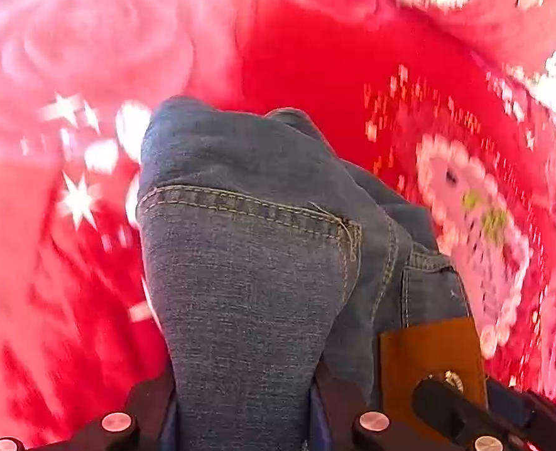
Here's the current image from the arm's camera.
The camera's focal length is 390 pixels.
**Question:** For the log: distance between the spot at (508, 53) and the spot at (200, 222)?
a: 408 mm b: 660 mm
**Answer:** b

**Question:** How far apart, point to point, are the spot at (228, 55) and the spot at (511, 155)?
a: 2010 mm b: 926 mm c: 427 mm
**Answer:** c

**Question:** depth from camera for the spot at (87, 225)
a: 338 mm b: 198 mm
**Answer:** b

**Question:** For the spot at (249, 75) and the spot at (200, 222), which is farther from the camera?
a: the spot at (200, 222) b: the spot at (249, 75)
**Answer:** b

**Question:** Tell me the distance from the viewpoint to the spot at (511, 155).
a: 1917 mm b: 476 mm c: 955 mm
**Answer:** b

